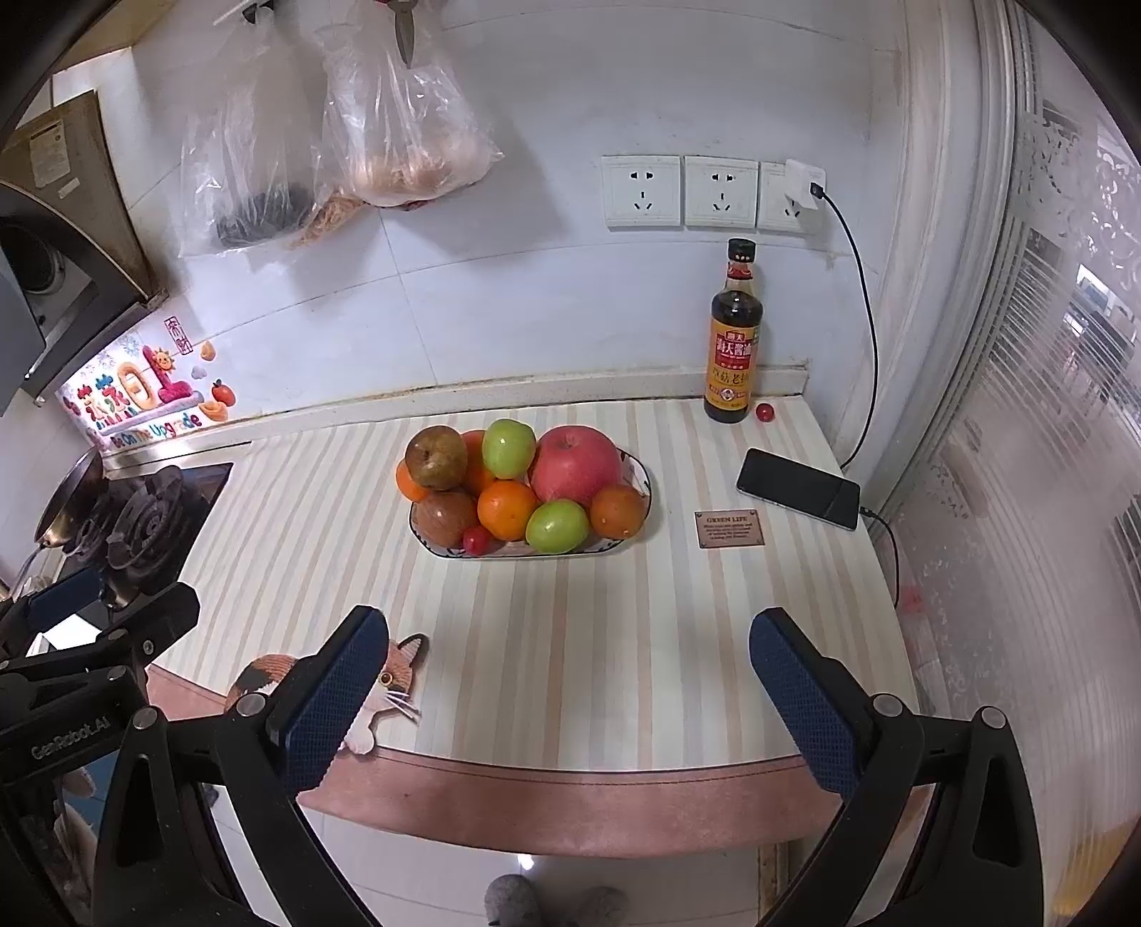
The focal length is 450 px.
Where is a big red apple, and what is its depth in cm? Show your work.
Location: (576, 461)
Edge pixels: (534, 460), (620, 471)
Size in the image = √((620 − 534)² + (471 − 460)²) = 87 px
Actual size ≈ 8.7 cm
Distance from the camera = focal length × actual size / size in the image = 450 × 8.7 / 87 = 45.0 cm
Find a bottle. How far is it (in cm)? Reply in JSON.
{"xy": [734, 326], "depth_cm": 45.6}
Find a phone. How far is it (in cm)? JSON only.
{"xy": [770, 478], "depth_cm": 48.4}
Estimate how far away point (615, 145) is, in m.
0.360
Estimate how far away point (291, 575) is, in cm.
47.9
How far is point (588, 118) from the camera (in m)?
0.336
